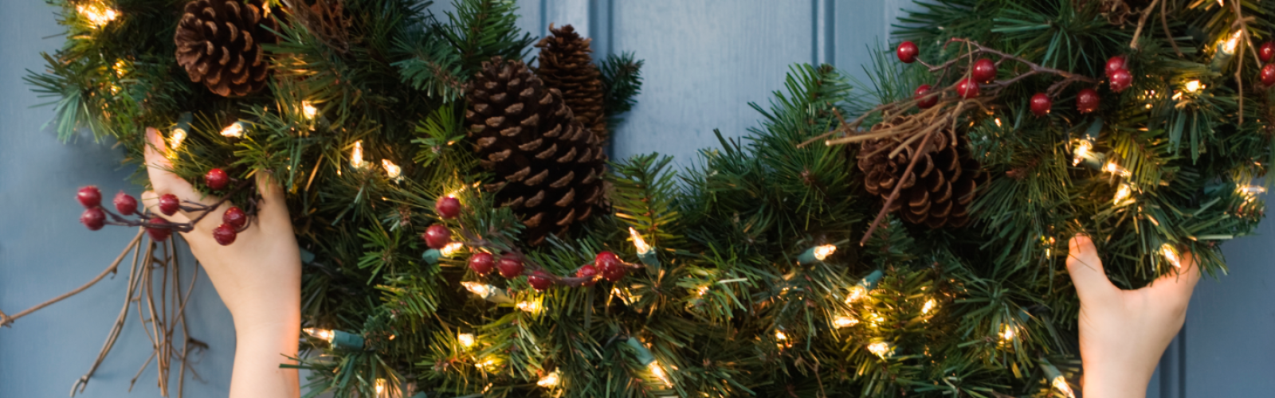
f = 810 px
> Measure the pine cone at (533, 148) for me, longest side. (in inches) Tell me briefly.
Tip to tip, the pine cone at (533, 148) measures about 4.9 inches.
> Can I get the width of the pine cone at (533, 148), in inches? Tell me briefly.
The real-world width of the pine cone at (533, 148) is close to 3.0 inches.
